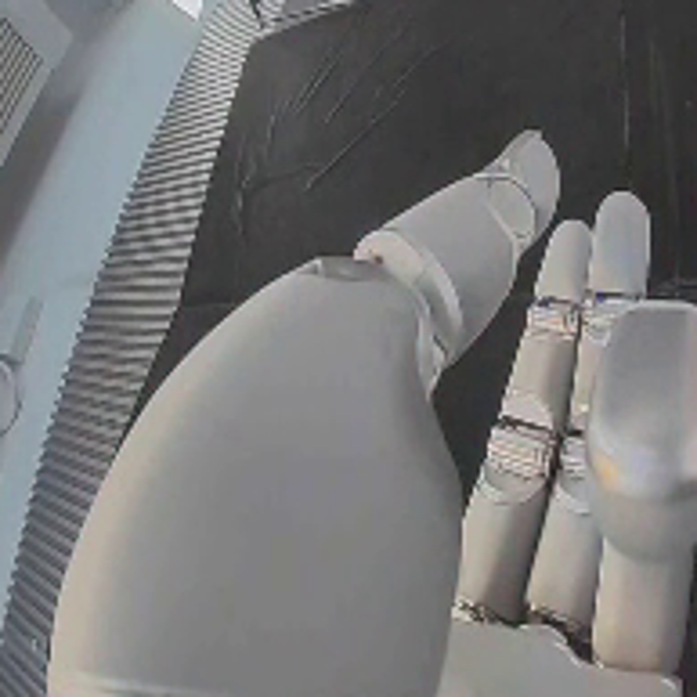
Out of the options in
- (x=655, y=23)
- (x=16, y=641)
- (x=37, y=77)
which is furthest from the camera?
(x=37, y=77)

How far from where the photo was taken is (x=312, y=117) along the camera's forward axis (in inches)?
49.24

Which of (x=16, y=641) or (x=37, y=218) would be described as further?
(x=37, y=218)

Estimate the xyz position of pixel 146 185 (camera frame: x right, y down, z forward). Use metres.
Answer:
(-0.689, -0.431, 1.568)

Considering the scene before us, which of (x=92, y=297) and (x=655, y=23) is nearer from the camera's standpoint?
(x=655, y=23)

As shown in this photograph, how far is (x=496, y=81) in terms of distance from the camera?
3.267 feet

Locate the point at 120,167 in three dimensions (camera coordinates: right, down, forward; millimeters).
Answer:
(-855, -525, 1697)

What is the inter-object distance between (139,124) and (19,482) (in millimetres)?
1116

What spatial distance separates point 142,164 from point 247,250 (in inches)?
29.04

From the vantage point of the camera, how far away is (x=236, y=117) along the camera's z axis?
1.428 m

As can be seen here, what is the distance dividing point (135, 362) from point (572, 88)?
1209 mm

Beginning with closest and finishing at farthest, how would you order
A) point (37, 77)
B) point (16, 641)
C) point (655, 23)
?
point (655, 23), point (16, 641), point (37, 77)

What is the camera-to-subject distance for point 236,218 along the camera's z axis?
125.3 cm

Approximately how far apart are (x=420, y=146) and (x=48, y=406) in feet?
4.395

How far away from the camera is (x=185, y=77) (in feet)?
5.628

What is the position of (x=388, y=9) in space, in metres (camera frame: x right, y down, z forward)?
(0.096, -0.779, 1.280)

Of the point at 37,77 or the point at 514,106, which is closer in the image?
the point at 514,106

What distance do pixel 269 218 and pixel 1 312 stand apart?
1413mm

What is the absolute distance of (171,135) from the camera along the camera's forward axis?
160.8 cm

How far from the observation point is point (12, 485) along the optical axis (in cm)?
149.1

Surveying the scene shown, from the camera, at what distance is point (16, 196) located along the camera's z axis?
1.981m

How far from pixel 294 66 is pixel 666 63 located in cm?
101.9

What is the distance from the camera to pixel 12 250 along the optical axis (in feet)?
6.179
